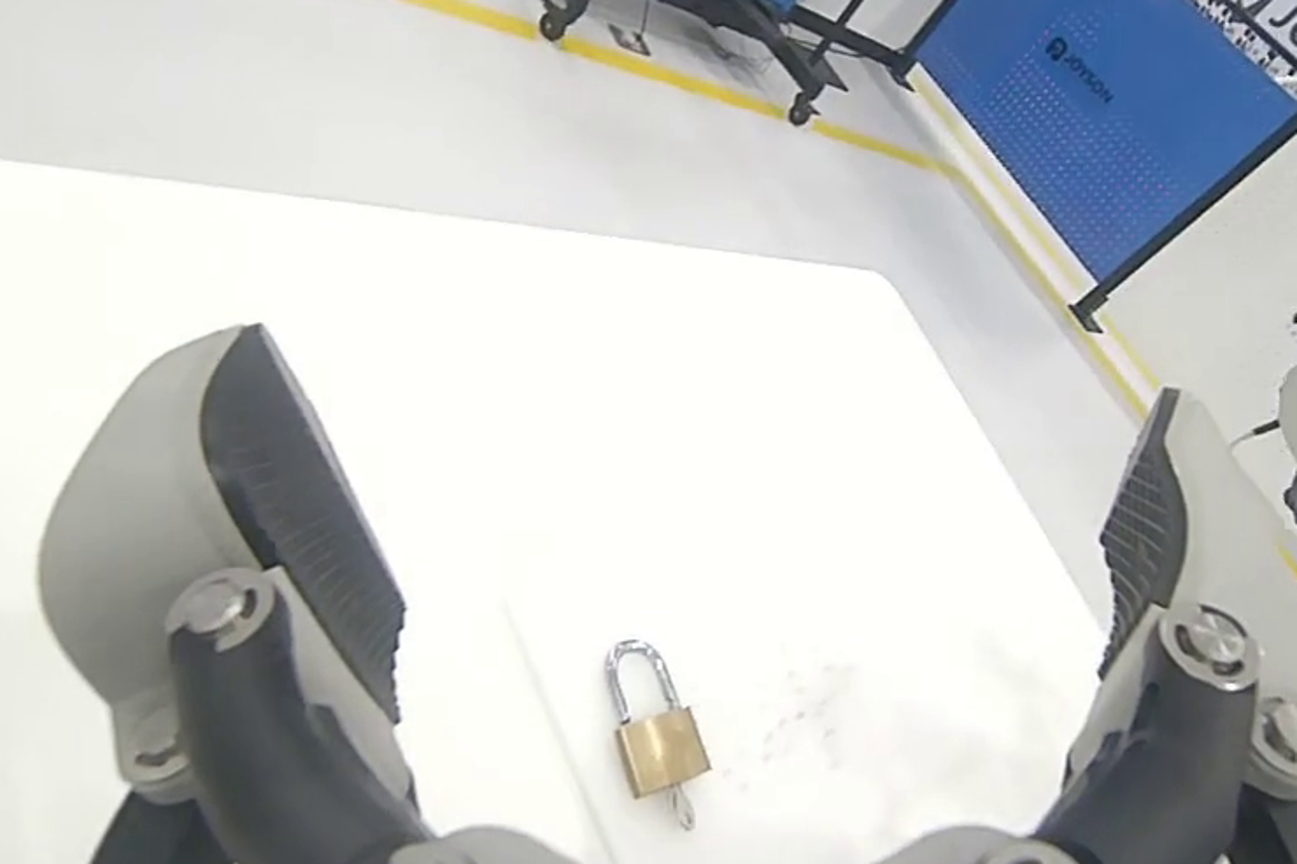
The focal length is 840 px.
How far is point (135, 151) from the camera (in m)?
1.261
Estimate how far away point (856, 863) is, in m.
0.455
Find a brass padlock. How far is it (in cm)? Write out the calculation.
Location: (659, 749)
Opposite edges: (632, 640), (683, 828)
Span in the image = sqrt((683 - 632)**2 + (828 - 640)**2) = 195 px
Actual span ~ 9.6 cm
Distance from the camera = focal length * actual span / span in the image = 840 * 9.6 / 195 = 41.4 cm
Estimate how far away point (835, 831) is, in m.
0.459
